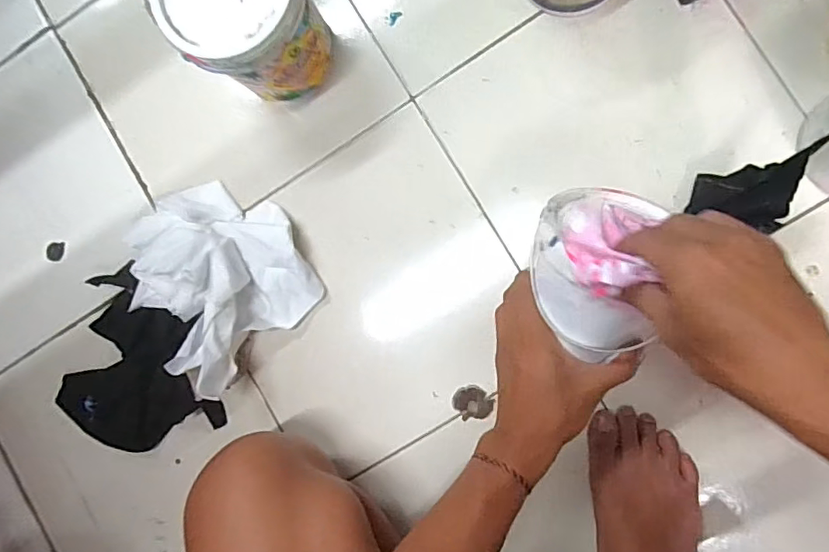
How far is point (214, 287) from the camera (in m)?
0.492
